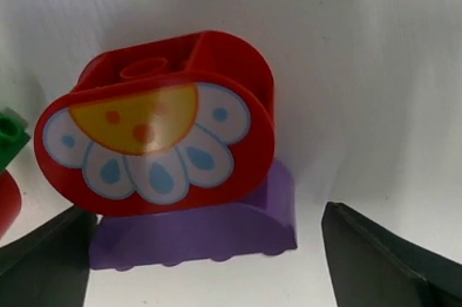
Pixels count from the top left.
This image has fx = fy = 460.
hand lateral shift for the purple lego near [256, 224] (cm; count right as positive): 1.3
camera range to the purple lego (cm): 12.3
